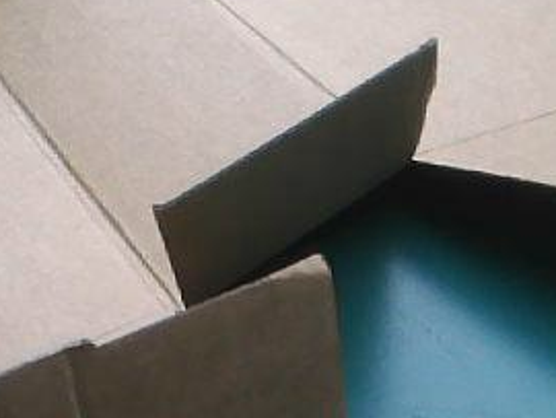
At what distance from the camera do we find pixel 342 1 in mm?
502

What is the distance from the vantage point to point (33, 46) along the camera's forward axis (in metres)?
0.478

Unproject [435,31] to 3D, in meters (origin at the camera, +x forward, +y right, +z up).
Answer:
(0.478, 0.071, 0.080)

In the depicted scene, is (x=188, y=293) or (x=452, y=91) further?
(x=452, y=91)

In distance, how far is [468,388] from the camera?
32.4 centimetres

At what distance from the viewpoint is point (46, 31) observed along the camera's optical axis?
48.7cm

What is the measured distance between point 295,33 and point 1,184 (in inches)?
6.28

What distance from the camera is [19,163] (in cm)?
41.3

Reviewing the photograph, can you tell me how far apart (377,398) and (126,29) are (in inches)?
9.62

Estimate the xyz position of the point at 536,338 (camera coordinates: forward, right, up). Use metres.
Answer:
(0.338, 0.083, -0.042)

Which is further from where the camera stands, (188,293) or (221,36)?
(221,36)

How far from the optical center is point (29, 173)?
409 millimetres

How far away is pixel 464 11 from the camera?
49.1cm

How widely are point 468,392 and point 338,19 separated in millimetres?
225

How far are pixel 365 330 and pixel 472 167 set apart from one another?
0.082m

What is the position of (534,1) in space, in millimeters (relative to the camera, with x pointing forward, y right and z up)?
(495, 118, 96)

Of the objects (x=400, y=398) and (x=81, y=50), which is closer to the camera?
(x=400, y=398)

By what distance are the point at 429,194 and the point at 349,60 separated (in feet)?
0.330

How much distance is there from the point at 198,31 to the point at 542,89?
157mm

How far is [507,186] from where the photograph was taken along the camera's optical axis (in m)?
0.393

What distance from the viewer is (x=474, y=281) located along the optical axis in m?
0.357
